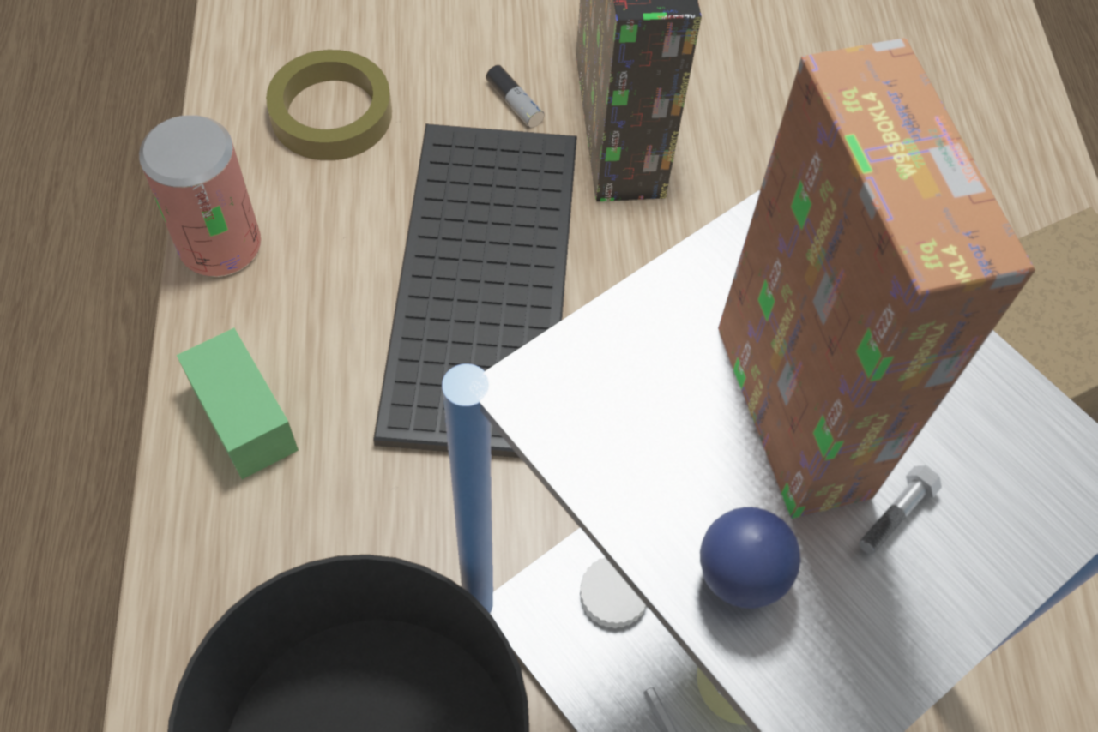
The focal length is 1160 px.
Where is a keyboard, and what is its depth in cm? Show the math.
Location: (474, 269)
Edges: (399, 278), (563, 305)
Span in pixels = sqrt((563 - 399)^2 + (305 - 278)^2) = 166 px
Physical span ≈ 13.0 cm
Distance from the camera = focal length * physical span / span in pixels = 1160 * 13.0 / 166 = 90.8 cm
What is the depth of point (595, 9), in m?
0.90
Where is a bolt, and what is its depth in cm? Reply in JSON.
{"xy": [901, 506], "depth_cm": 48.6}
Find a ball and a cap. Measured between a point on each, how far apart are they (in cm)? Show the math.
Ball: pixel (750, 557), depth ≈ 44.3 cm
Cap: pixel (608, 597), depth ≈ 78.3 cm
Offset in the image plane ≈ 9.0 cm
Depth offset = 78.3 - 44.3 = 34.0 cm
Distance = sqrt(offset in the image plane^2 + depth offset^2) = sqrt(9.0^2 + 34.0^2) = 35.2 cm
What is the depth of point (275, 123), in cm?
97.4
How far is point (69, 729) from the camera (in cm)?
165.6
